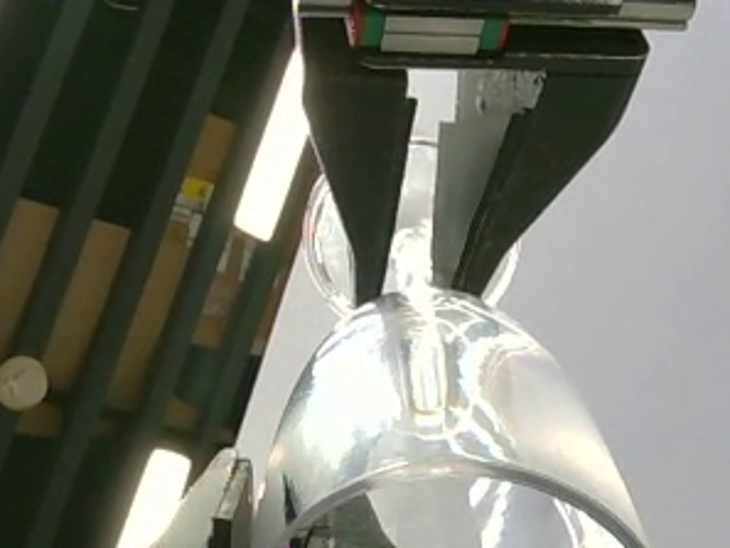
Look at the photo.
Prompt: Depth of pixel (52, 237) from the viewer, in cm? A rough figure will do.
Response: 175 cm or so.

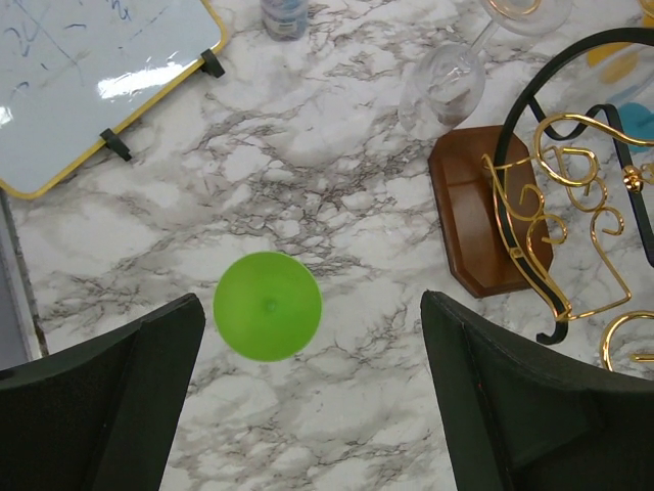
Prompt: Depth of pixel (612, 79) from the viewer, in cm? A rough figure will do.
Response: 56 cm or so.

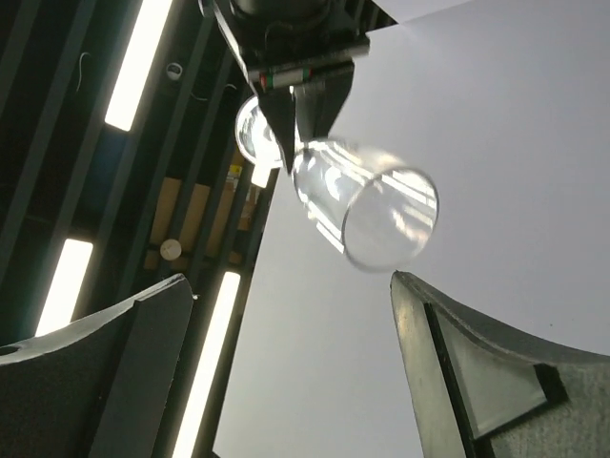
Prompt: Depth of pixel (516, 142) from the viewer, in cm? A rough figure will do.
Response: 66 cm or so.

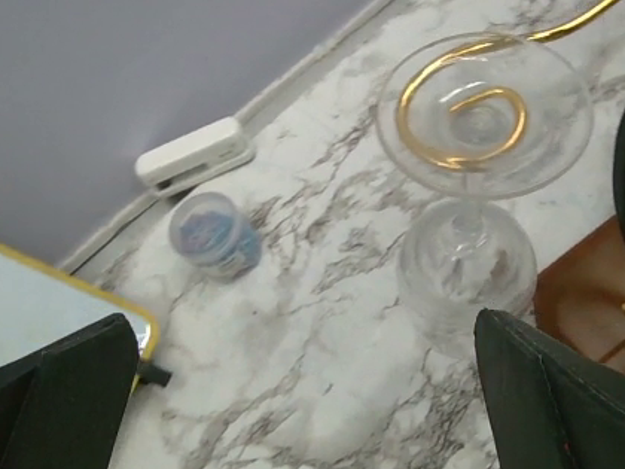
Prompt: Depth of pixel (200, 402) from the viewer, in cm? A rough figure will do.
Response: 45 cm or so.

